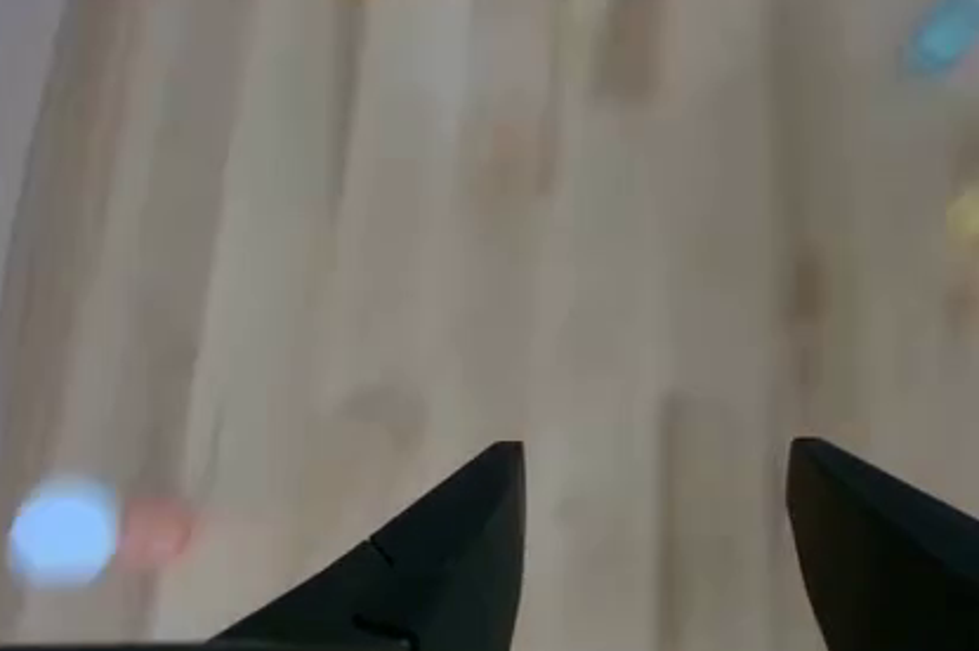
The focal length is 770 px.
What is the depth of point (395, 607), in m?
0.063
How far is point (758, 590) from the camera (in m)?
0.287
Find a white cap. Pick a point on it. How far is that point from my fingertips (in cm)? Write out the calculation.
Where the fingertips would meet: at (675, 483), depth: about 10.9 cm
White cap: at (64, 534), depth: about 21.3 cm
Forward = object depth - fingertip depth = 21.3 - 10.9 = 10.4 cm
Right of the fingertips: about -16.1 cm
Down from the fingertips: about 3.2 cm
Distance = sqrt(forward^2 + right^2 + down^2) = sqrt(10.4^2 + (-16.1)^2 + 3.2^2) = 19.4 cm
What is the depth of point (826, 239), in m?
0.324
